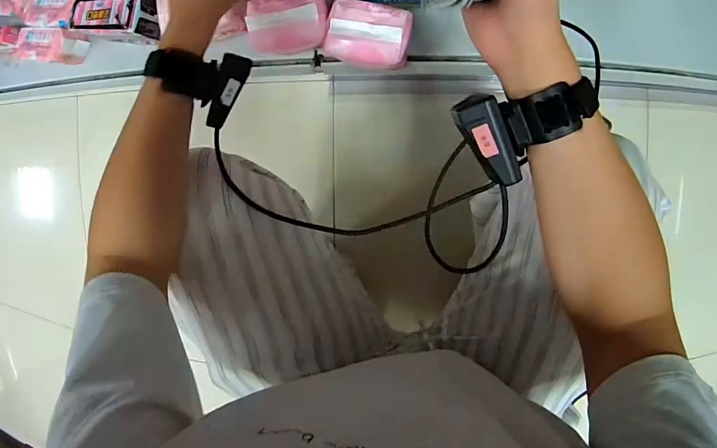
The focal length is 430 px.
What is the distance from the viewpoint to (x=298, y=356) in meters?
0.438

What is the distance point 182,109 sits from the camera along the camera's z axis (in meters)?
0.342

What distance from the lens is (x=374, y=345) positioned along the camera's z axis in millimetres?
508

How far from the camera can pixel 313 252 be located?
45.1 centimetres

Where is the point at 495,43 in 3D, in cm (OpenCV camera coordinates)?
(10.0, -12.6, 28.0)

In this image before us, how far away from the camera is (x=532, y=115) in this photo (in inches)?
11.13

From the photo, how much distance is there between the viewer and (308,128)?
76.5 cm

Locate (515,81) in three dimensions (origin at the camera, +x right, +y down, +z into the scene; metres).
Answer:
(0.113, -0.098, 0.282)

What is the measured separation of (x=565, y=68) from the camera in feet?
0.858

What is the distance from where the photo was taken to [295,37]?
17.45 inches

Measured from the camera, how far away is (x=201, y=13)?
0.319 m

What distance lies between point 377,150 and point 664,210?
48.7 centimetres

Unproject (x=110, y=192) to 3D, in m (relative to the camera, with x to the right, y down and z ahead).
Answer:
(-0.209, -0.020, 0.323)
